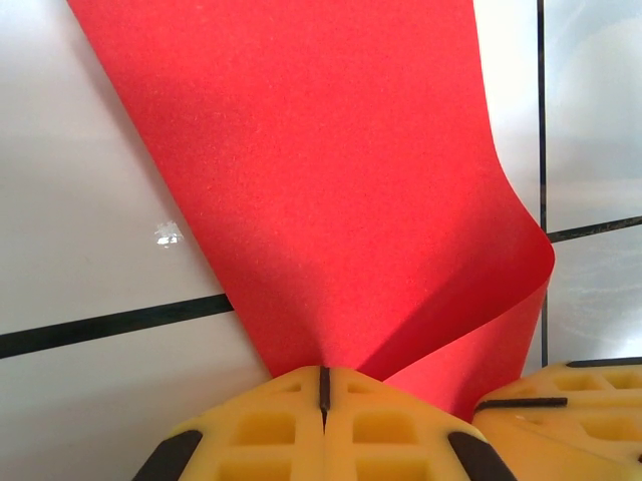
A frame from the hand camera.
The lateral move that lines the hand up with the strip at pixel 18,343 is 5.2 cm left.
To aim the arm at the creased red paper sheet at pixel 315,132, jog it 0.2 cm left and 5.5 cm up.
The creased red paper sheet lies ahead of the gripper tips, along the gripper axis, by 2.2 cm.
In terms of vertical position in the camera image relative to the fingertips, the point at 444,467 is further down.
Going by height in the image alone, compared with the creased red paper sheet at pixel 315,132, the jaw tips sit lower.
